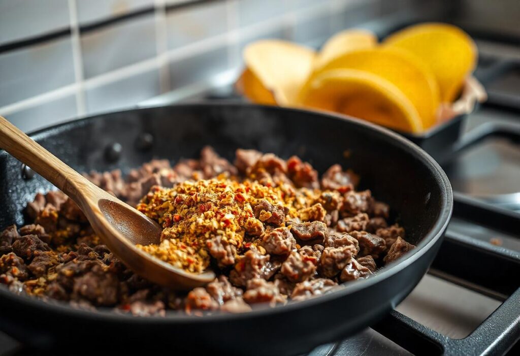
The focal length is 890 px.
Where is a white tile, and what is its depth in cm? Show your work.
Position in the image: (118, 45)
Opposite edges: (83, 60), (155, 29)
Size in the image = sqrt((155 - 83)^2 + (60 - 29)^2) = 78 px
Real size: about 7.4 cm
Distance from the camera = focal length * real size / size in the image = 890 * 7.4 / 78 = 84.4 cm
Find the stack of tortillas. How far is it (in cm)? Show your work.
Position in the image: (369, 75)
Opposite edges: (242, 73), (482, 88)
Size in the image = sqrt((482 - 242)^2 + (88 - 73)^2) = 240 px
Real size: about 23.9 cm
Distance from the camera = focal length * real size / size in the image = 890 * 23.9 / 240 = 88.6 cm
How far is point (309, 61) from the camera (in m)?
0.95
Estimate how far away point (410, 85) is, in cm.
85.2
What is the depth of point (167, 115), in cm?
76.7
